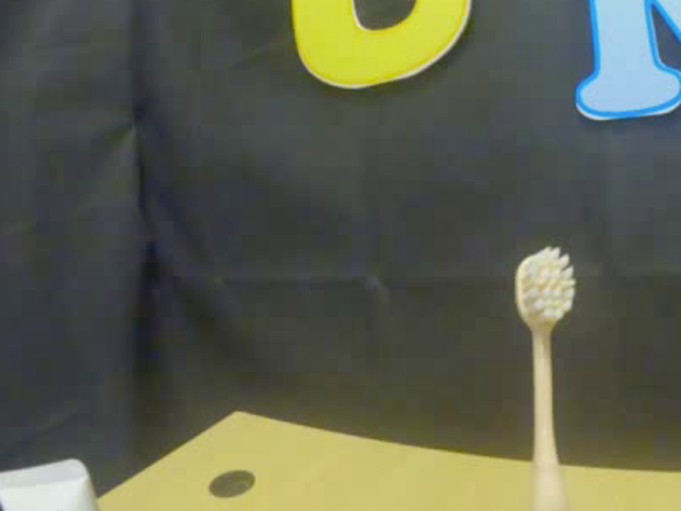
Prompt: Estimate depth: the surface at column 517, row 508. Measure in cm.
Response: 40.3

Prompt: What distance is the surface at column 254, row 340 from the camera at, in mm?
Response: 859

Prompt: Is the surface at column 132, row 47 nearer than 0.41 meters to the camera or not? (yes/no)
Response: No

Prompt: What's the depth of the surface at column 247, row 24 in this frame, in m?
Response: 0.753

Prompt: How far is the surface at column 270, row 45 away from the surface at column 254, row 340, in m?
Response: 0.492

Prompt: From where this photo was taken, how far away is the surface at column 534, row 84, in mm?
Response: 514

